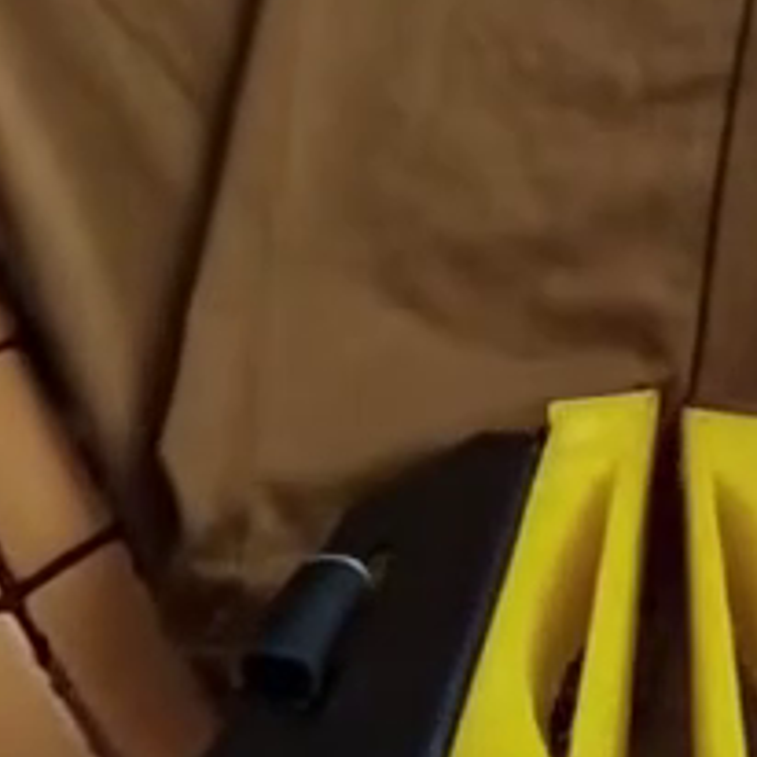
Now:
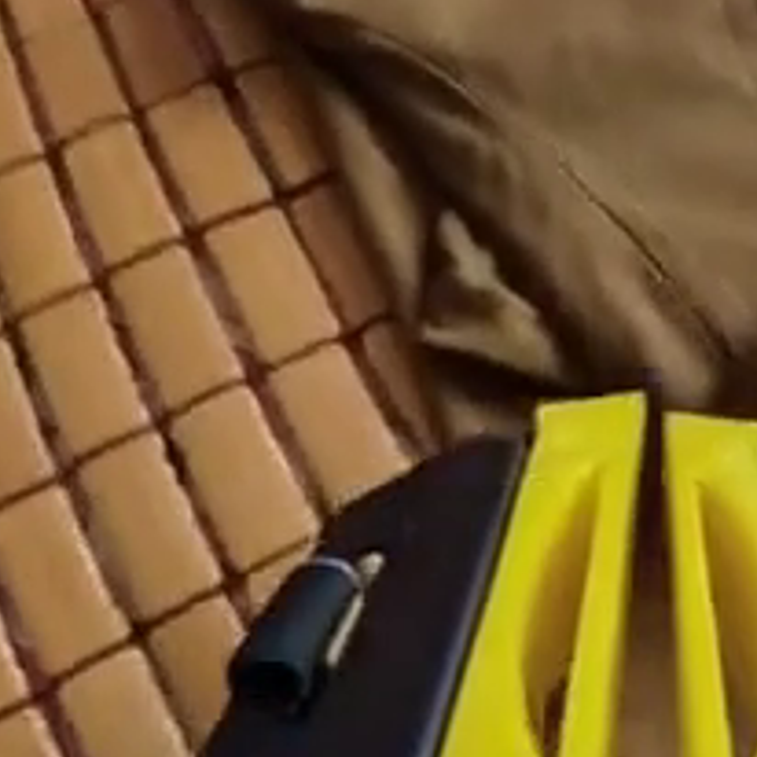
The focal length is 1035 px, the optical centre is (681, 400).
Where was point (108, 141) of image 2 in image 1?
out of view
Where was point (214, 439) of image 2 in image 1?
out of view
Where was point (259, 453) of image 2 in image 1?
out of view
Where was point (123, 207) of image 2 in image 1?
out of view
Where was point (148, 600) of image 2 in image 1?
out of view
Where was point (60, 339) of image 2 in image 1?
out of view
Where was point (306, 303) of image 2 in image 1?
out of view
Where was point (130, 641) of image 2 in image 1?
out of view
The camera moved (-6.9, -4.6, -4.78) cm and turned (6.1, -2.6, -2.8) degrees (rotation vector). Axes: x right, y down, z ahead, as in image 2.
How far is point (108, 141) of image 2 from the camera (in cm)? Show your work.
Match in image 1: out of view, so can't triangulate
Depth ≈ 22.0 cm
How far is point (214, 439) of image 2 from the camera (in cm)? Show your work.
Match in image 1: out of view, so can't triangulate
Depth ≈ 20.4 cm
